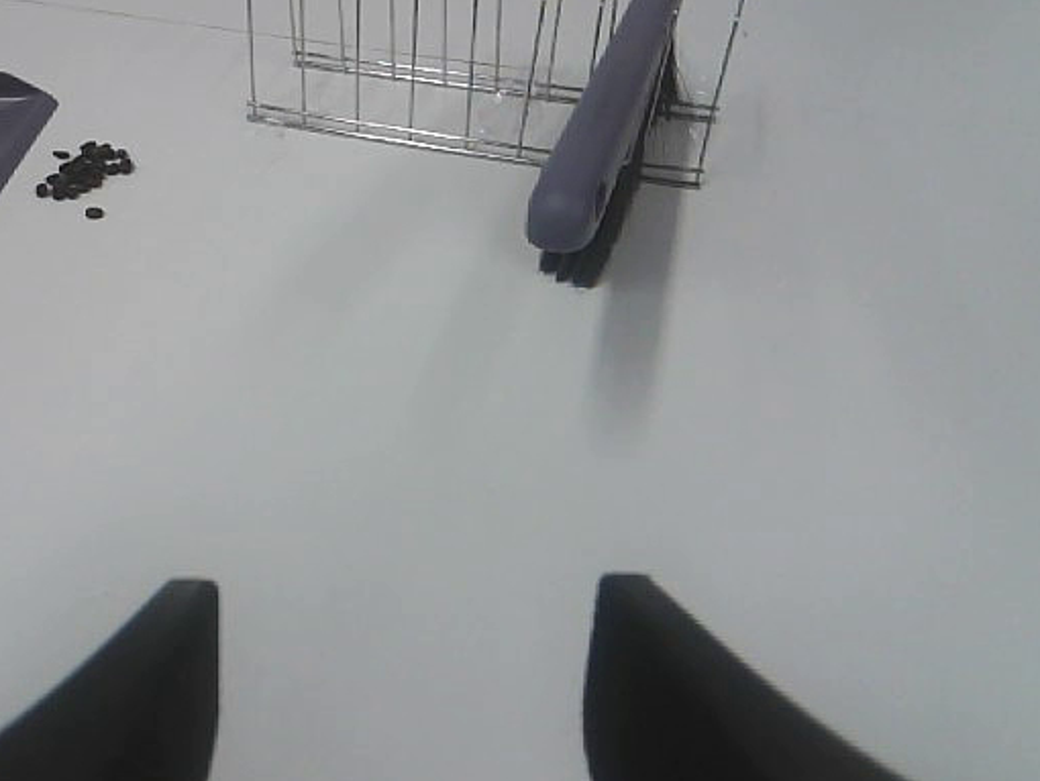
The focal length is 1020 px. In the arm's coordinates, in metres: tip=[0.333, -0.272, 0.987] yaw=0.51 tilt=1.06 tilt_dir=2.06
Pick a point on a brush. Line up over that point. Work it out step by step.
Brush: pixel (602, 123)
Spot straight below the gripper: below the picture
Gap right in the picture ≈ 0.103 m
Gap up in the picture ≈ 0.326 m
Picture right, in the arm's axes = (cos(yaw), sin(yaw)) = (cos(0.51), sin(0.51)) = (0.873, 0.488)
Picture up, in the arm's axes = (-sin(yaw), cos(yaw)) = (-0.488, 0.873)
Move = gap right × picture right + gap up × picture up = 0.103 × (0.873, 0.488) + 0.326 × (-0.488, 0.873) = (-0.069, 0.335) m
Target = tip + move = (0.333, -0.272) + (-0.069, 0.335) = (0.264, 0.063) m
Length of the move = √((-0.069)² + 0.335²) = 0.342 m
Lined up already (within 0.02 m)? 0.342 ≥ 0.02, so no
